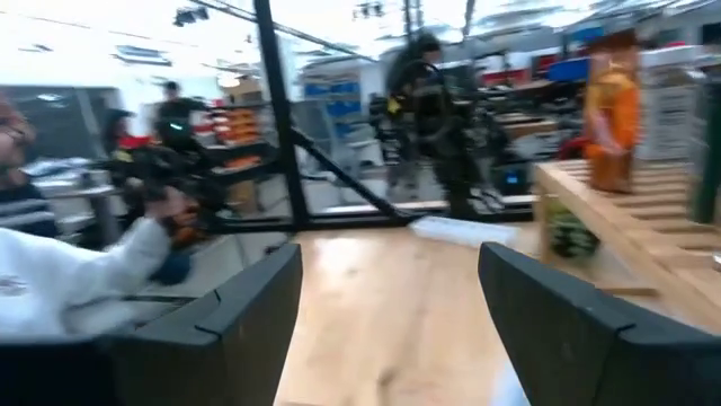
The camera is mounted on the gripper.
dist pixel 570,177 to pixel 420,365? [centimetres] Round it. Number only. 24
What's the depth to pixel 420,365? [centimetres] Round it. Number only. 37
I'm trying to figure out if pixel 424,222 or pixel 598,358 is closer to the camera. Which? pixel 598,358
What depth does the camera see pixel 570,177 at? [centimetres] Round it. Number only. 35
How far off is pixel 648,196 from pixel 62,374? [centimetres] Round it. Number only. 34
Could you estimate how far pixel 597,86 is from the camera? [centimetres] Round it. Number only. 31
Which is closest to the camera between pixel 62,374 and pixel 648,196? pixel 62,374
Kindly provide the distance between pixel 597,86 and pixel 598,358. [centimetres] Round it. Number only. 32
